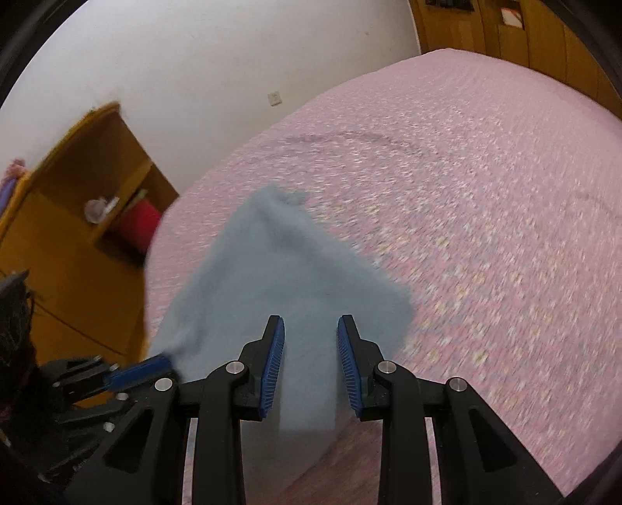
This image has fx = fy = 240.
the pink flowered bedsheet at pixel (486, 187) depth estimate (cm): 20
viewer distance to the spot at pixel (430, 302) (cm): 16
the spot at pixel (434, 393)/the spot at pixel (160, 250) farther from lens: spot at pixel (160, 250)
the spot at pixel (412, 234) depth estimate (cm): 20
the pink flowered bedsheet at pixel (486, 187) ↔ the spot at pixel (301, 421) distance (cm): 28
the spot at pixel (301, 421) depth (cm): 14
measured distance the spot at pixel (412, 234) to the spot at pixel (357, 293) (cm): 8
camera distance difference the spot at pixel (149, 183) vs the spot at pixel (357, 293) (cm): 62
